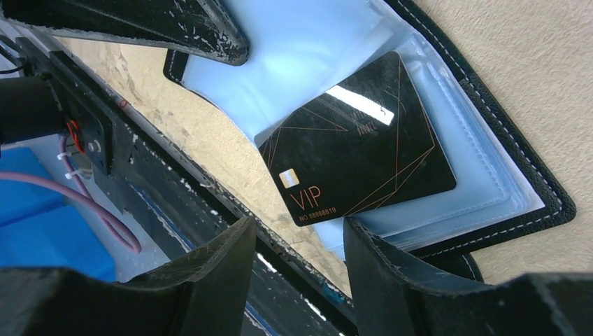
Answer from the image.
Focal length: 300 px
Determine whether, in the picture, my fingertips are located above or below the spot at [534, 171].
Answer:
below
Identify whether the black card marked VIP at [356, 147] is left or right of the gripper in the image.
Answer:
right
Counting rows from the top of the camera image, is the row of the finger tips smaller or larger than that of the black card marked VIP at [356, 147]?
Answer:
larger
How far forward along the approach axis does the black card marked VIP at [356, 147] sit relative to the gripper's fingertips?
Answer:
approx. 0.5 inches
